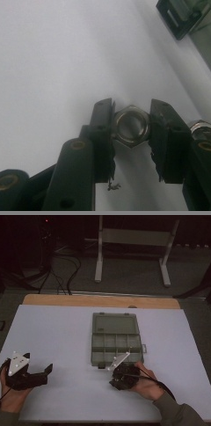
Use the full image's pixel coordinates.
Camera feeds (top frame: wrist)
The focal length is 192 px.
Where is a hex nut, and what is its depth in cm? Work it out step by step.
Location: (130, 126)
Edges: (131, 105), (131, 147)
Span in the image = 147 - 105 = 42 px
Actual span ≈ 2.0 cm
Distance = focal length · actual span / span in the image = 192 · 2.0 / 42 = 9.1 cm
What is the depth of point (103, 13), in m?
0.126
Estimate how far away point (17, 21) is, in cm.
12.6
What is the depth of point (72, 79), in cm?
12.0
